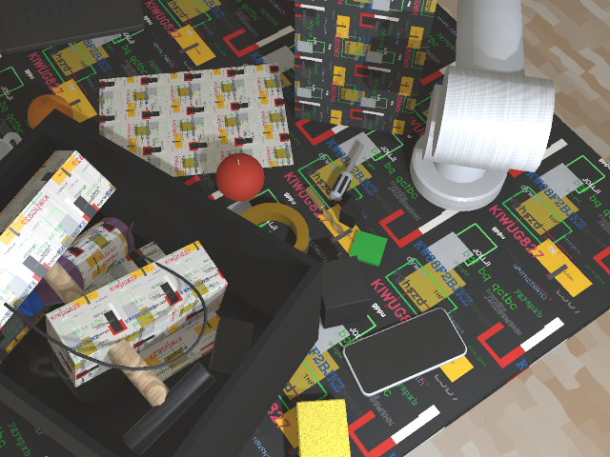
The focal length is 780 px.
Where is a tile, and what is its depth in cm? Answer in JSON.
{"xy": [368, 248], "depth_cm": 112.5}
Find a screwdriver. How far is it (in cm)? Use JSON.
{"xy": [344, 178], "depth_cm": 116.7}
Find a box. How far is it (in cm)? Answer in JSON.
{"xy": [134, 310], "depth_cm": 87.2}
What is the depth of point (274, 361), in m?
0.894
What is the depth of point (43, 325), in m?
1.061
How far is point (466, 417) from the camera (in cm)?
166.3
